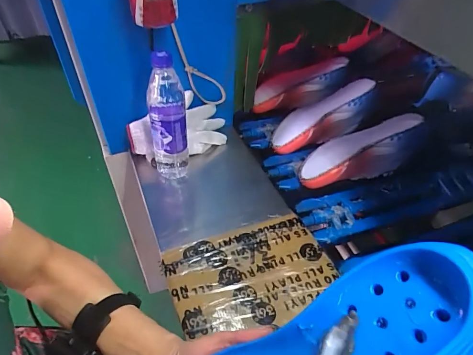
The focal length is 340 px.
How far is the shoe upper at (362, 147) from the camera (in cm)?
67.3
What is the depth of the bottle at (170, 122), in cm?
58.3
